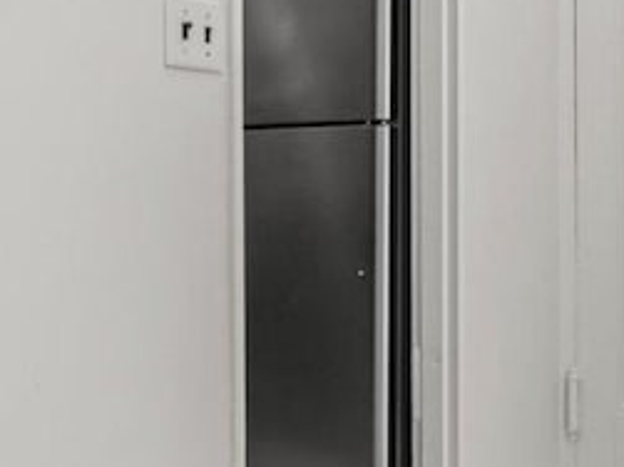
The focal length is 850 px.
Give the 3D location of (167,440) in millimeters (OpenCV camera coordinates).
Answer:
(-213, 314, 1358)

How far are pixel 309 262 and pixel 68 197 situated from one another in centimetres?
121

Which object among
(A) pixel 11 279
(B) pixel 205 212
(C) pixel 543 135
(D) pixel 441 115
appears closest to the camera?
(A) pixel 11 279

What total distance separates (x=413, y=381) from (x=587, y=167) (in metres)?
0.93

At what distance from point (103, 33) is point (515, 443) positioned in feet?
5.61

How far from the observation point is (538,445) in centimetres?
253

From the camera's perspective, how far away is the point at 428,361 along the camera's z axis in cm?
210

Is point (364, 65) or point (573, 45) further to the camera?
point (573, 45)

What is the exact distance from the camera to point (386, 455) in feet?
7.33

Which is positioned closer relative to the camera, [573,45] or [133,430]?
[133,430]

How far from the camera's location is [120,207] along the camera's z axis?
4.12ft

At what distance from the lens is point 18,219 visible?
1.12 metres

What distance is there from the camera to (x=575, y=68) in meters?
2.57

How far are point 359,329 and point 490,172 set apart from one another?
54 centimetres

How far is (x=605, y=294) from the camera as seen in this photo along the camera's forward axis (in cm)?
256

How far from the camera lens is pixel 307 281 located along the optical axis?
2.35m

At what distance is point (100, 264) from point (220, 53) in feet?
1.31

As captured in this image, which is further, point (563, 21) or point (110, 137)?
point (563, 21)

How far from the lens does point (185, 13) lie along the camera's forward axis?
133 centimetres

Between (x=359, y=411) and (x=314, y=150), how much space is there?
701 millimetres

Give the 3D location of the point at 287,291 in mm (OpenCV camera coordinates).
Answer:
(-60, 158, 2392)

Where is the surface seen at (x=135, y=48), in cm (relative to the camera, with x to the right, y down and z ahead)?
(-25, -27, 126)

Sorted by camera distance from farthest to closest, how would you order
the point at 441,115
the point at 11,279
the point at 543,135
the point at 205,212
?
1. the point at 543,135
2. the point at 441,115
3. the point at 205,212
4. the point at 11,279
